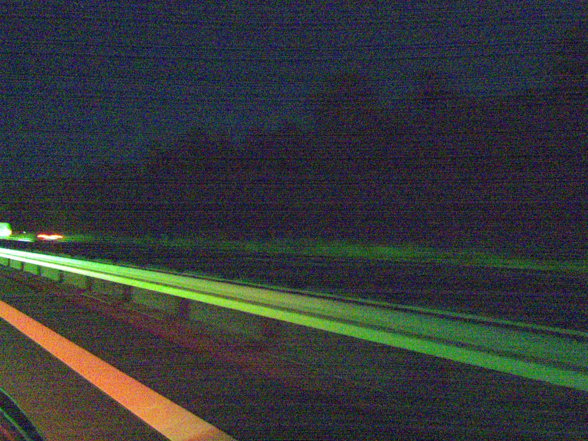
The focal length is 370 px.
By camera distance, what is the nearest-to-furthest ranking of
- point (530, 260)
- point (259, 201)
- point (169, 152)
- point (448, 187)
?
point (530, 260)
point (448, 187)
point (259, 201)
point (169, 152)

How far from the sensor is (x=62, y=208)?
77171 mm

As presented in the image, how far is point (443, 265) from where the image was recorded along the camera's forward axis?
20.7m

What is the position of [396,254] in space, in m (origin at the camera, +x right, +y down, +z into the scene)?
(6.63, 2.12, 23.68)

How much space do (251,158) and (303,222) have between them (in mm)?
10358

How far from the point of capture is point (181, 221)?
48641 millimetres

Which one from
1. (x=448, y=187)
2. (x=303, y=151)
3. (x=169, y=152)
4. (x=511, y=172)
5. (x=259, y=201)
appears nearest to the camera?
(x=511, y=172)

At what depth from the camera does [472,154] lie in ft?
86.1

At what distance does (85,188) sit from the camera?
233 feet

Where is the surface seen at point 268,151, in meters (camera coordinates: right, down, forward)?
(-3.27, -8.54, 46.43)

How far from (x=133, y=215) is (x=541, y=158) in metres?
53.7

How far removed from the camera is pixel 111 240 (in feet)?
172

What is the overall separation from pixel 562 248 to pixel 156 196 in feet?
156

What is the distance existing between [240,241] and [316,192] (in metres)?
11.1

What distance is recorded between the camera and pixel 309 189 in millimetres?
33955

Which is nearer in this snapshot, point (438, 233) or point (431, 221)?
point (438, 233)

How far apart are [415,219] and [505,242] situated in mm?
5968

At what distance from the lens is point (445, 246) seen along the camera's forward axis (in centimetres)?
2458

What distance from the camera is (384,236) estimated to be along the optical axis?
2895cm

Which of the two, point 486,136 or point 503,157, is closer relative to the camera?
point 503,157

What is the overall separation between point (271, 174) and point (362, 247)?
18.9 metres

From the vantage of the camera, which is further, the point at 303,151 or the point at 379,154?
the point at 303,151

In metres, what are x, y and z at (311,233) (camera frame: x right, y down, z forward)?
(1.64, 1.13, 34.02)
